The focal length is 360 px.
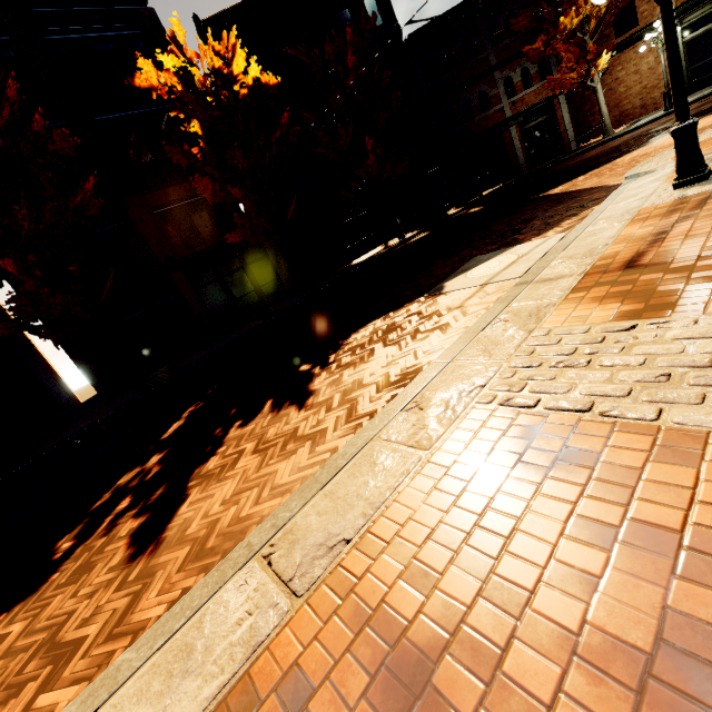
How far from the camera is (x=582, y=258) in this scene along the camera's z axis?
15.4 feet

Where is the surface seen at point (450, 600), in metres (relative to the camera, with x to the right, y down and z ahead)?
(0.43, 1.13, 1.64)

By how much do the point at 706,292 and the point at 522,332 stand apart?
138cm

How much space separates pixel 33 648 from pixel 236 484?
6.25 feet

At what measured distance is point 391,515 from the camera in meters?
2.25

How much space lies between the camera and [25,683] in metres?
2.58

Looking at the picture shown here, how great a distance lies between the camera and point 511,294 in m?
4.66

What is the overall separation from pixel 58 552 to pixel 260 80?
594 inches

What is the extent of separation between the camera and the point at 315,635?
1.79 m

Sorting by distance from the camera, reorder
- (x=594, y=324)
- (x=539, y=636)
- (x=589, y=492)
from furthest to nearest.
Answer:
(x=594, y=324) → (x=589, y=492) → (x=539, y=636)

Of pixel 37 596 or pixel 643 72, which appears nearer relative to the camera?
pixel 37 596

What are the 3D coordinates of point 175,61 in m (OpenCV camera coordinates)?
(-6.08, -9.90, 11.98)

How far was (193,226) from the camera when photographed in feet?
56.3

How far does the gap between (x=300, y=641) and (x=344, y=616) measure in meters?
0.25

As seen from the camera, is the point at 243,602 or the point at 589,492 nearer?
the point at 589,492

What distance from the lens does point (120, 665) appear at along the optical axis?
2.12 m

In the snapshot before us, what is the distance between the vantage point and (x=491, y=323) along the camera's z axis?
4.16 m

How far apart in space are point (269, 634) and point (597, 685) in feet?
4.86

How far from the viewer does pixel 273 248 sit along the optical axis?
60.9ft

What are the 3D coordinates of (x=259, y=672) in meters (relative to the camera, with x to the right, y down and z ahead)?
(-0.47, 1.55, 1.74)

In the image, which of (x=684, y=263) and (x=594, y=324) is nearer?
(x=594, y=324)

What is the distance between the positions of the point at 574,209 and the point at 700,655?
895 centimetres

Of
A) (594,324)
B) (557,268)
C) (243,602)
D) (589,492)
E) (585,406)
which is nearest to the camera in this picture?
(589,492)
